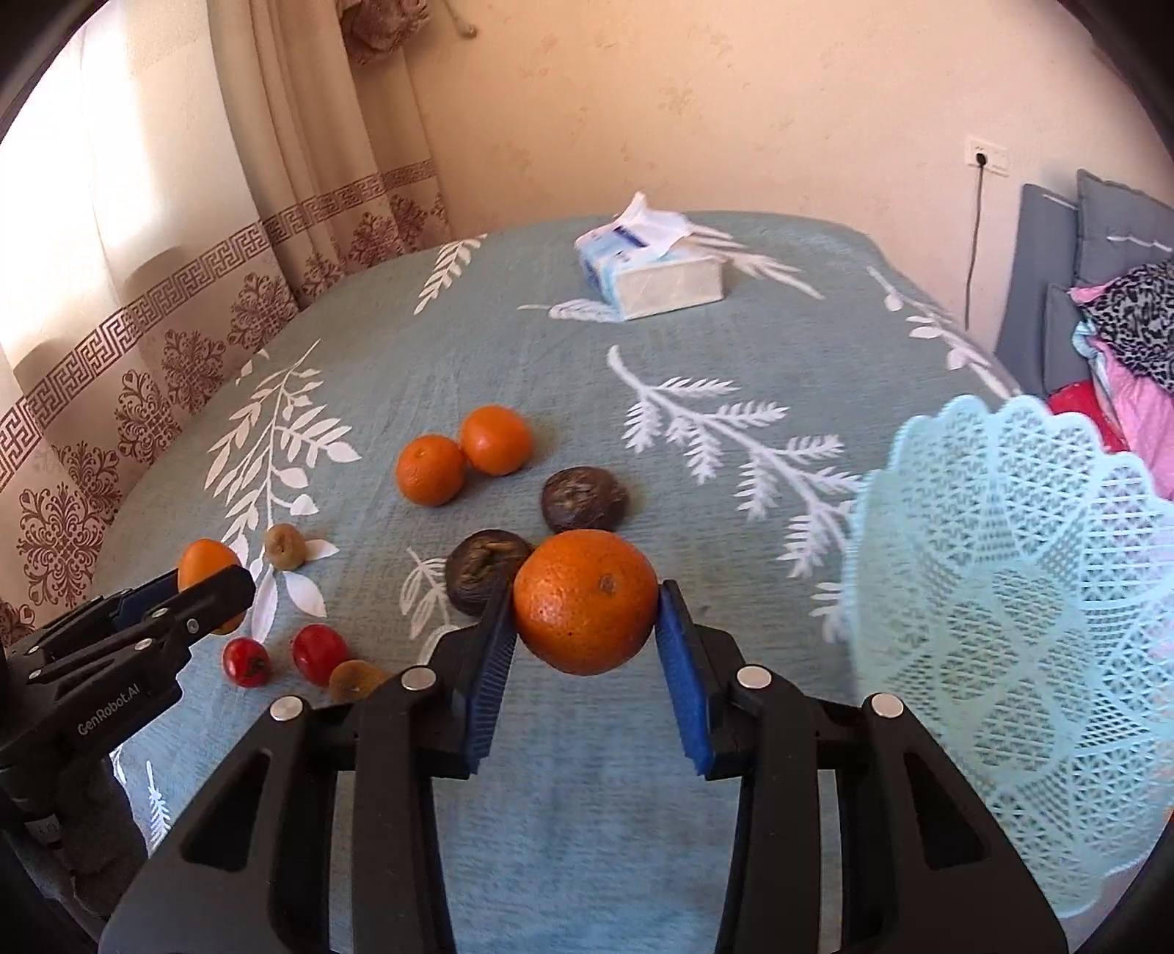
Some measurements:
The smaller orange @ (495, 435) is roughly 4 centimeters across.
Of the pair the dark fruit @ (486, 558) and the tissue pack, the one farther out is the tissue pack.
